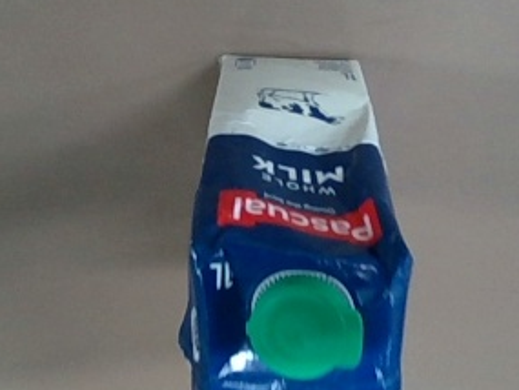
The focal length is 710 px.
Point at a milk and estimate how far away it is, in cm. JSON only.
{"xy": [294, 281], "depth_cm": 21.6}
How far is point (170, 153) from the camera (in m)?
0.404
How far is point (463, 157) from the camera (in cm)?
41.6
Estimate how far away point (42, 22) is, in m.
0.368
